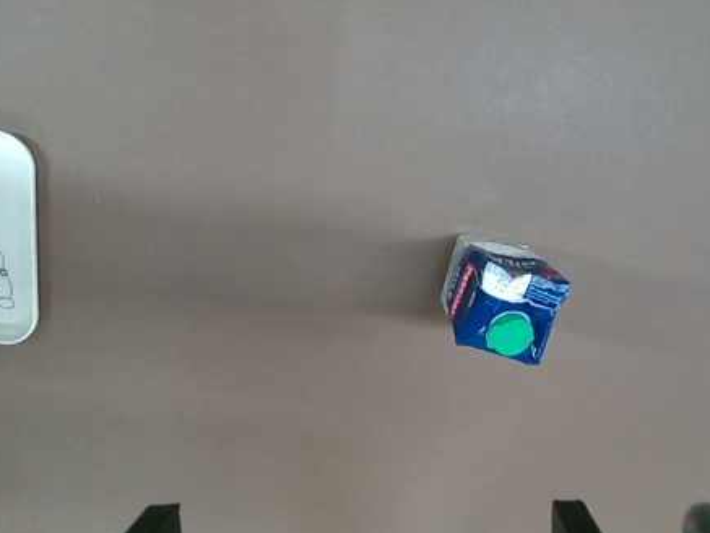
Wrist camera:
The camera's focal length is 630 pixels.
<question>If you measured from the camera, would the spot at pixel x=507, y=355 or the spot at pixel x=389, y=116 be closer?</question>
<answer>The spot at pixel x=507, y=355</answer>
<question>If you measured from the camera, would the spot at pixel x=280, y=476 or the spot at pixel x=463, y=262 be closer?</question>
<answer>The spot at pixel x=463, y=262</answer>
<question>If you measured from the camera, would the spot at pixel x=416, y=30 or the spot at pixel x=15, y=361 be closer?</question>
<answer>The spot at pixel x=416, y=30</answer>
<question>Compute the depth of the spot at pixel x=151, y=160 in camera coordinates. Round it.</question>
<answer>25 in</answer>
